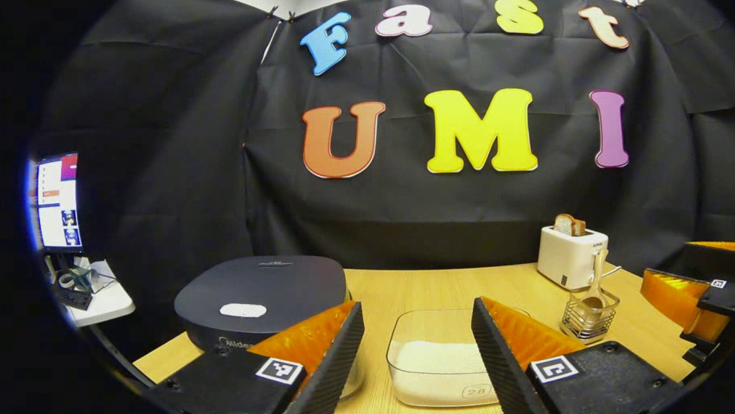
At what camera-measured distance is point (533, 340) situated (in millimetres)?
79

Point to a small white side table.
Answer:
(100,298)

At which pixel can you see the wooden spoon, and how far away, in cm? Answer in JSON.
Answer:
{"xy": [595, 282], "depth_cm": 28.7}

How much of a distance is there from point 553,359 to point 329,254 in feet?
2.837

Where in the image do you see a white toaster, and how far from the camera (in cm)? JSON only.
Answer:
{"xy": [572, 257], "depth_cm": 44.1}

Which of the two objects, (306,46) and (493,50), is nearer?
(493,50)

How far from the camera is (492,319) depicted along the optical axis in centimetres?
10.6

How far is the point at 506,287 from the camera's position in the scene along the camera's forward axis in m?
0.556

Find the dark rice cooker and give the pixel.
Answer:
(264, 295)

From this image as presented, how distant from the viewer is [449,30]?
65.3cm

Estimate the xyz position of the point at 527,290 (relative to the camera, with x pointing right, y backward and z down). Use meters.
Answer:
(0.385, -0.510, 0.247)

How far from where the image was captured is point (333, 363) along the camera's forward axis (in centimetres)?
8.8

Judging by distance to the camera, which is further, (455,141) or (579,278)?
(455,141)

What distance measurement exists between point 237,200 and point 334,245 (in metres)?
0.433

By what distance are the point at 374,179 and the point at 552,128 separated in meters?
0.581

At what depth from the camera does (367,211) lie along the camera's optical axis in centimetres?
80.2

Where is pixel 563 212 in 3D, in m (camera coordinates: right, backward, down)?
(0.585, -0.601, 0.025)

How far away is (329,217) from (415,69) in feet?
2.056

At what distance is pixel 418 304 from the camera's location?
1.801 ft

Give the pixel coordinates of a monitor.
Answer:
(59, 201)

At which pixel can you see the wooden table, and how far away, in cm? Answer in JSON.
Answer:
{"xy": [408, 291], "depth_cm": 63.3}

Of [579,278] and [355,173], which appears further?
[355,173]

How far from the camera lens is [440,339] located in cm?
38.1
